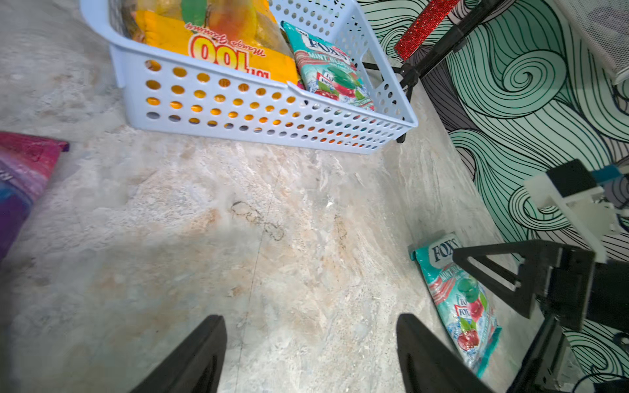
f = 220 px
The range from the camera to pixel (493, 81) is 23.7 in.
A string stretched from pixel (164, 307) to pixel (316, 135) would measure 8.6 in.
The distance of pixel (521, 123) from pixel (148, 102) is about 31.3 in.
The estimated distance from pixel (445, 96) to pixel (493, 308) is 23.0 in.
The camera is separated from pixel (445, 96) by 27.4 in.
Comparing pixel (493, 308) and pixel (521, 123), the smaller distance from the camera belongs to pixel (493, 308).
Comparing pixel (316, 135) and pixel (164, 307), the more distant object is pixel (316, 135).
